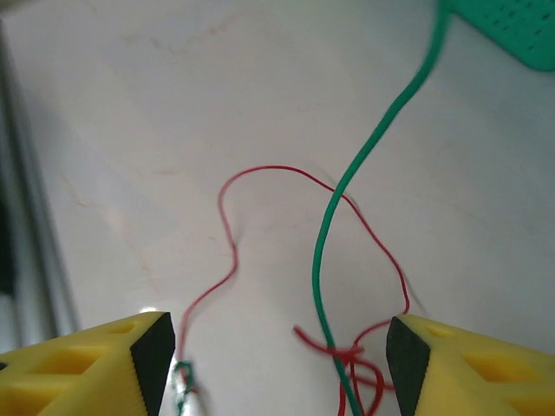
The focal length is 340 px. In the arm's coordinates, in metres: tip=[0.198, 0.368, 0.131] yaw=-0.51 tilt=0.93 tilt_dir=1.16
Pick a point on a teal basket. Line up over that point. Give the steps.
Teal basket: at (521, 25)
Going straight down, the gripper lands at: (307, 353)
Error right in the image ≈ 0.154 m
Error up in the image ≈ 0.201 m
Image right, in the arm's axes = (cos(yaw), sin(yaw)) = (cos(-0.51), sin(-0.51)) = (0.873, -0.488)
Image up, in the arm's axes = (-sin(yaw), cos(yaw)) = (0.488, 0.873)
Move = error right * image right + error up * image up = 0.154 * (0.873, -0.488) + 0.201 * (0.488, 0.873) = (0.233, 0.100) m
Target = tip + move = (0.198, 0.368) + (0.233, 0.100) = (0.431, 0.468) m
Length of the move = sqrt(0.233^2 + 0.100^2) = 0.254 m
Already lined up (within 0.02 m)? 0.254 >= 0.02, so no
